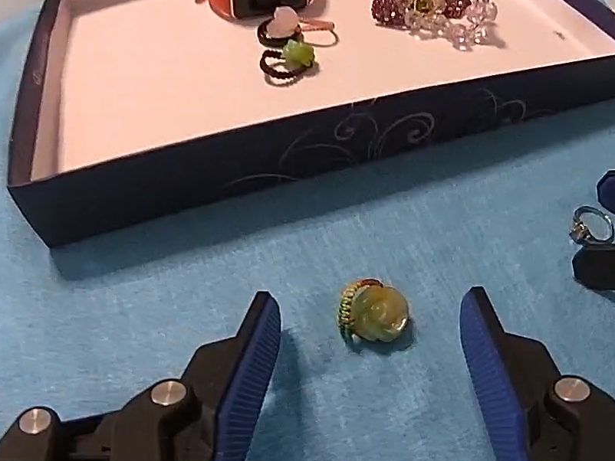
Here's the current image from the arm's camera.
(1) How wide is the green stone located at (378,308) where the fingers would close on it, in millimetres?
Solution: About 17 mm.
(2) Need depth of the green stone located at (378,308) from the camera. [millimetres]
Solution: About 130 mm.
